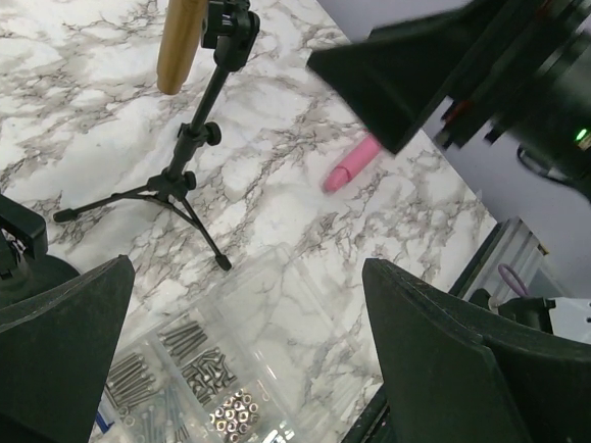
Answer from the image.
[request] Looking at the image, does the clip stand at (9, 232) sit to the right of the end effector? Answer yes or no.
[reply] no
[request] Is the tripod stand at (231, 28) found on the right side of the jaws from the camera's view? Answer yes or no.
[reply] no
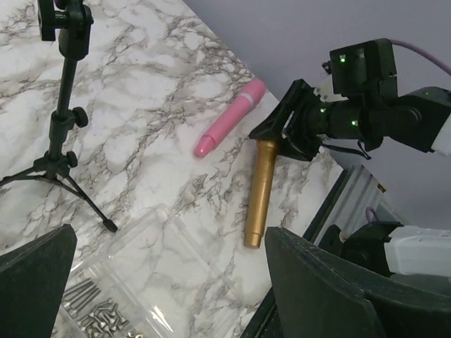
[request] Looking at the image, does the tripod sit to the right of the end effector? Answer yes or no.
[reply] no
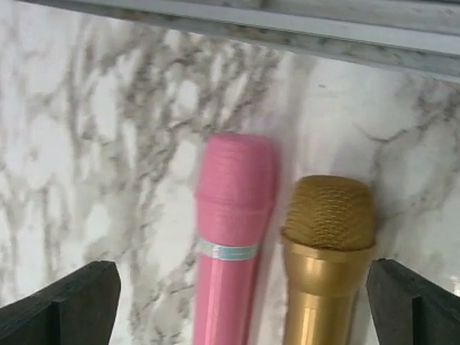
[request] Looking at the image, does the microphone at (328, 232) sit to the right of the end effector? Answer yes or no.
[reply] yes
